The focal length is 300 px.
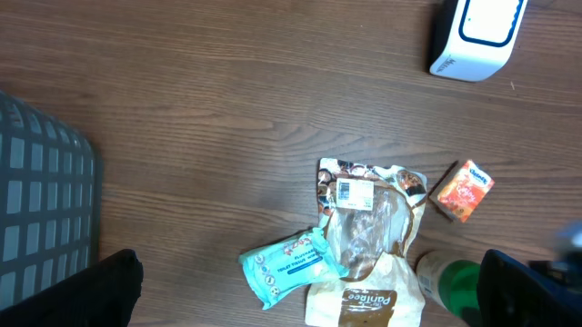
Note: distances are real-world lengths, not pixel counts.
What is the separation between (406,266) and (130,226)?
14.90 inches

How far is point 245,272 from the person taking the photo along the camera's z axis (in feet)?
1.241

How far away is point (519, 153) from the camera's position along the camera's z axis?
1.465ft

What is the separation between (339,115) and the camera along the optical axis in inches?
16.98

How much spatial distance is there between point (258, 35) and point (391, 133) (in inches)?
9.58

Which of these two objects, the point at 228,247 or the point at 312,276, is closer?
the point at 312,276

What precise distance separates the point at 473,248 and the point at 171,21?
55.0 cm

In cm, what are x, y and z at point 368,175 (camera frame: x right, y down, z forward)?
(10.8, 1.6, 41.6)

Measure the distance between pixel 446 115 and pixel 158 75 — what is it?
426mm

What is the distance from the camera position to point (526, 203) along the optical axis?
1.442 feet

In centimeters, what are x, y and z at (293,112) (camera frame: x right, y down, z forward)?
(0.1, -7.5, 42.7)

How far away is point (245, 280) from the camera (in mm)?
399

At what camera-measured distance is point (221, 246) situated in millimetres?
401

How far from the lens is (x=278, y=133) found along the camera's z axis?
42.2cm

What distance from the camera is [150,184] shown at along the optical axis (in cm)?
40.2

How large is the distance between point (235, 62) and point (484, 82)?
0.381 meters

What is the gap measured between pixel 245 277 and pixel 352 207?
0.568 ft

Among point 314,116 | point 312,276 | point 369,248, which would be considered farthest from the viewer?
point 314,116

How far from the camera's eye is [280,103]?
42.7 cm

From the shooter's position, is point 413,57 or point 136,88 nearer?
point 136,88

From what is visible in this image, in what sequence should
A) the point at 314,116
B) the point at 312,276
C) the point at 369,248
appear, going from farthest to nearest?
the point at 314,116 > the point at 369,248 > the point at 312,276

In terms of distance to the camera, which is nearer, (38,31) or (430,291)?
(430,291)

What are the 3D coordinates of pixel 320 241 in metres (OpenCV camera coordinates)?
(0.037, 0.101, 0.389)
